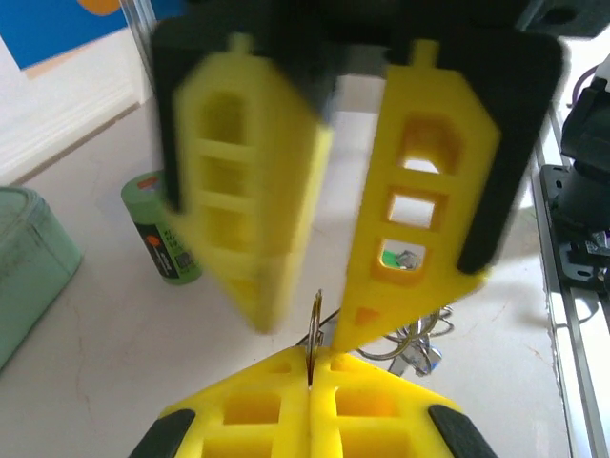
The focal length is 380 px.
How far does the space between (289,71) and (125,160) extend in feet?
1.96

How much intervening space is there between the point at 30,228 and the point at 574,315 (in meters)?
0.50

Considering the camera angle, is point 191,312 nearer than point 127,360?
No

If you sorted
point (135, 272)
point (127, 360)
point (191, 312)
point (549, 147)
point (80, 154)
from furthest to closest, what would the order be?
point (80, 154), point (549, 147), point (135, 272), point (191, 312), point (127, 360)

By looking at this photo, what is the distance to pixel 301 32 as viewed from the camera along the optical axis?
7.5 centimetres

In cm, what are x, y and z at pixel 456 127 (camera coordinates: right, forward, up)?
(2.4, 6.0, 1.6)

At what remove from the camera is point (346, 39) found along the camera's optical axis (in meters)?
0.09

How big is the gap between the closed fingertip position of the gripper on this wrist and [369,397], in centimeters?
2.5

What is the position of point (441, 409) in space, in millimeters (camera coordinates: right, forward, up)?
(23, 63, -31)

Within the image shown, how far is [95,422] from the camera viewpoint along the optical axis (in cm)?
28.5

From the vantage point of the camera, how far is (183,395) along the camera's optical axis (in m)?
0.29

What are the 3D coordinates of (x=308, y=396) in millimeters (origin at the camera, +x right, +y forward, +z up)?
(0, 69, -31)

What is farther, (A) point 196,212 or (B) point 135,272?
(B) point 135,272

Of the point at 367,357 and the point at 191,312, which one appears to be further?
the point at 191,312

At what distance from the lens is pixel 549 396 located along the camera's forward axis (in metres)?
0.27

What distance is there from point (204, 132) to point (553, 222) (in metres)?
0.43

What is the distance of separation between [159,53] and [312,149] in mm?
39

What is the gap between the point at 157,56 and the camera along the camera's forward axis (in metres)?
0.07

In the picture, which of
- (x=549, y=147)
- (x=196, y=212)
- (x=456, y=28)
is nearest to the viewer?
(x=456, y=28)

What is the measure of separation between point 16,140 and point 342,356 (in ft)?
2.31

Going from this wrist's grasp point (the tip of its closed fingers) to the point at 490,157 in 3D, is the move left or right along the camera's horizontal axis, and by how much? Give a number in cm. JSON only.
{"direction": "right", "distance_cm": 2.8}

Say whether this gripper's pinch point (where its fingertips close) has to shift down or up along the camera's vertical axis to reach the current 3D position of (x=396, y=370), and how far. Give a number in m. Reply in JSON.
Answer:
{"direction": "down", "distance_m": 0.076}

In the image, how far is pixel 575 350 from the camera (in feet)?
0.97

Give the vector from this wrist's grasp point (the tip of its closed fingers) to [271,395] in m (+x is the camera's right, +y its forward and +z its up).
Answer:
(-0.008, -0.022, 0.003)

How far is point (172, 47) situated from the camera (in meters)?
0.07

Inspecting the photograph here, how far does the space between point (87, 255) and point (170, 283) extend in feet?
0.41

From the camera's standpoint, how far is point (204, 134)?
0.07 m
